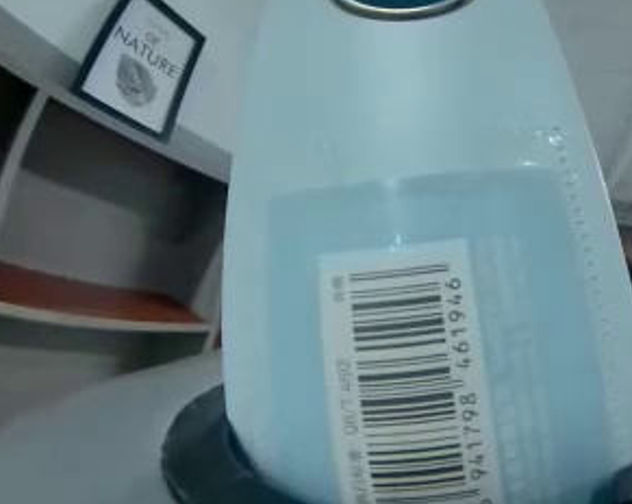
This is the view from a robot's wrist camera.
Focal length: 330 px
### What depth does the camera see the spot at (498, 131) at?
63 millimeters.

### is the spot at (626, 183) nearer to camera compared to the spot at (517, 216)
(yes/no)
No.

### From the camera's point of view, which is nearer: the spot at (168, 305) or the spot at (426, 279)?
The spot at (426, 279).

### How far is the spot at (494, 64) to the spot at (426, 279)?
56 millimeters.

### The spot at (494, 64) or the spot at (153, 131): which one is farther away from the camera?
The spot at (153, 131).

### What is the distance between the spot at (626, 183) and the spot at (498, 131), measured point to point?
4756 millimeters.

